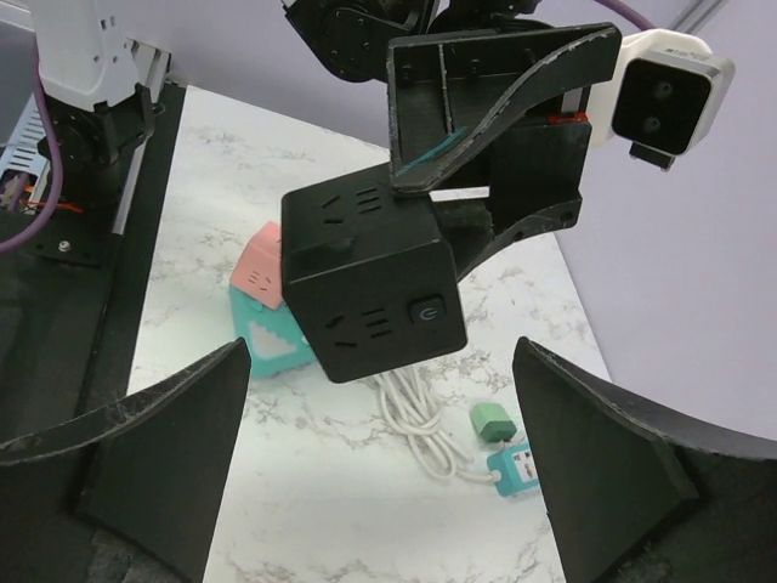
**Question:** Suppose you list the objects from nearest to farthest relative to the camera. Is the black cube socket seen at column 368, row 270 listed later than the pink plug? Answer in JSON.
**Answer:** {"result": "no"}

**Question:** If someone said the camera shows the pink plug on the gripper's left, would you disagree or agree? Answer in JSON.
**Answer:** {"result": "agree"}

**Question:** If the two objects were actually the same size, which would look smaller in the image, the black cube socket or the pink plug? Answer in JSON.
**Answer:** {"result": "the pink plug"}

**Question:** If you covered the left half of this photo with your hand, would most of the pink plug still be visible? Answer in JSON.
**Answer:** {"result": "no"}

